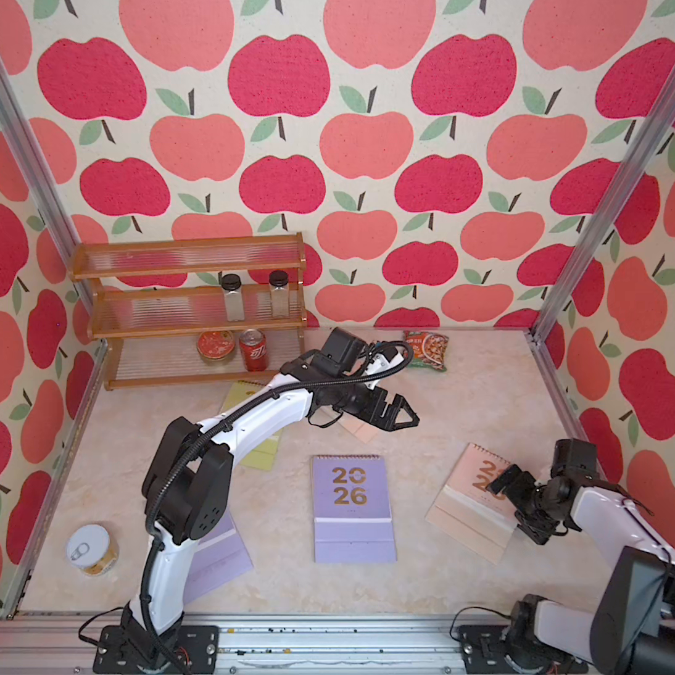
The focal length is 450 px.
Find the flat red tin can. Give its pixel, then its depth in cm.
(215, 347), 112.8 cm
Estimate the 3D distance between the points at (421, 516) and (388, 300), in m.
0.56
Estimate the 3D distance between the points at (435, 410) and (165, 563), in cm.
71.6
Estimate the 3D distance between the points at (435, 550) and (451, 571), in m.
0.04
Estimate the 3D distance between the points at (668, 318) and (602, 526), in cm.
50.1
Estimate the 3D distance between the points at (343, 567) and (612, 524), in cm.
45.5
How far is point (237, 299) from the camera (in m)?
0.98
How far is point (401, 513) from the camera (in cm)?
90.6
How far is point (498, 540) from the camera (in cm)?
86.7
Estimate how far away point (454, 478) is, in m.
0.93
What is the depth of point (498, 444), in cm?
101.0
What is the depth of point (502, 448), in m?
1.01
